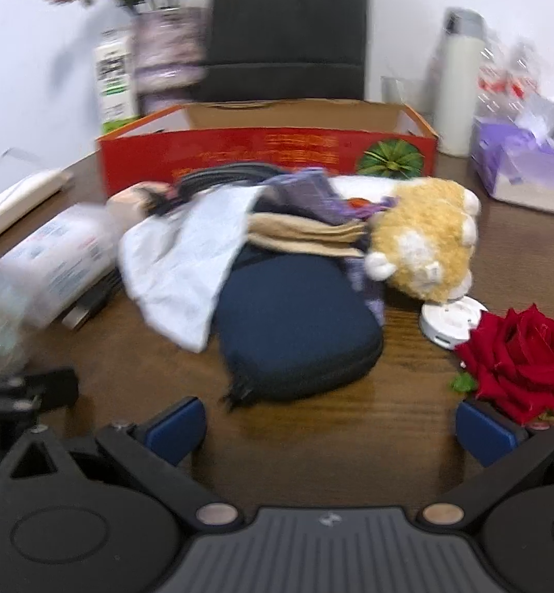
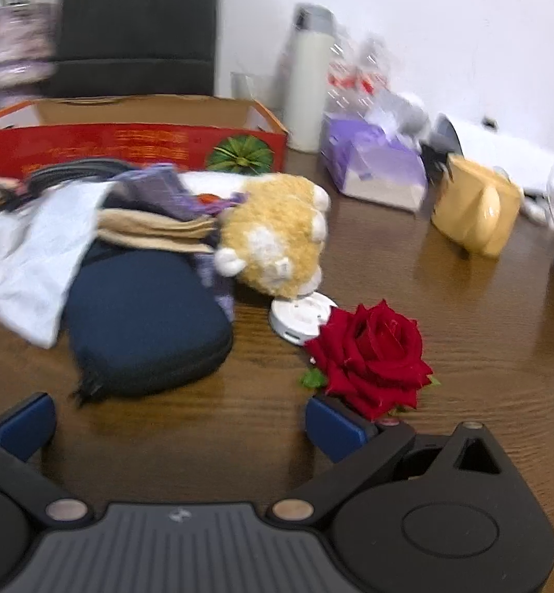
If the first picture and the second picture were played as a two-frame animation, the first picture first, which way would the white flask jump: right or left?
Left
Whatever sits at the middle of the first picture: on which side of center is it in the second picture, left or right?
Left
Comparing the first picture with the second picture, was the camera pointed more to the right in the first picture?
No
